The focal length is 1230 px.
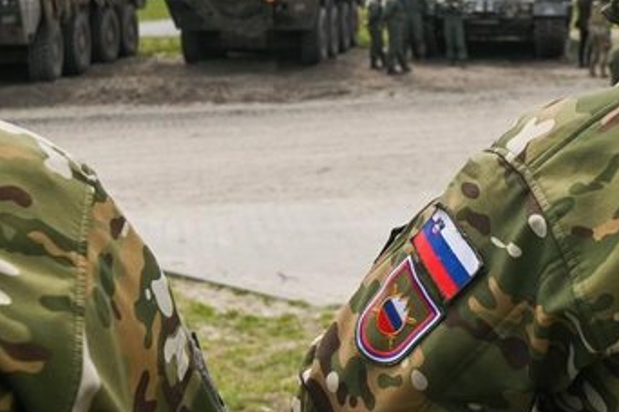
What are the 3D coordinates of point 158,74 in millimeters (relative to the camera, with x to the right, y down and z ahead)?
(-1963, -1726, 16426)

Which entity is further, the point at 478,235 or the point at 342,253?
the point at 342,253

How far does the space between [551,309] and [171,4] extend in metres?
15.2

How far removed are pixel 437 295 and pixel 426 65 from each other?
15649mm

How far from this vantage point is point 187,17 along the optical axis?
16.6 metres

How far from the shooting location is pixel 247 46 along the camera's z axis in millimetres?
16997

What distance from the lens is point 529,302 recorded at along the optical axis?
176cm

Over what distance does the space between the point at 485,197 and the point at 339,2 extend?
1744cm

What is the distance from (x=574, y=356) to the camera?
1.76m

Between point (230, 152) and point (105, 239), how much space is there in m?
8.79

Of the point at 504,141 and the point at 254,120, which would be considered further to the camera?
the point at 254,120

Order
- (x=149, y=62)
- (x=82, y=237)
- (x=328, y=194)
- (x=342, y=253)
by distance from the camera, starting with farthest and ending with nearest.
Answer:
1. (x=149, y=62)
2. (x=328, y=194)
3. (x=342, y=253)
4. (x=82, y=237)

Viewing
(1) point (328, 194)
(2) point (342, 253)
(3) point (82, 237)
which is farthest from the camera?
(1) point (328, 194)

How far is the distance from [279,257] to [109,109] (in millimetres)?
6941

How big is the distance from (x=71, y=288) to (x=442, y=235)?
0.56 m

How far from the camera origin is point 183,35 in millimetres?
17299

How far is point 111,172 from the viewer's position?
9.72 meters

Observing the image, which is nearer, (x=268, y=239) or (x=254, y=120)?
(x=268, y=239)

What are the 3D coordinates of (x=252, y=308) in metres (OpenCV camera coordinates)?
(-0.27, 0.48, 6.02)

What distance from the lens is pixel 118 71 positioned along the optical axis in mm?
16997

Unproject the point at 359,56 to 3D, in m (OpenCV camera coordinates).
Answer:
(0.75, -2.26, 18.59)

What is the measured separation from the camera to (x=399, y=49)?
1665cm

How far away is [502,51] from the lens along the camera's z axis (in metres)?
18.9
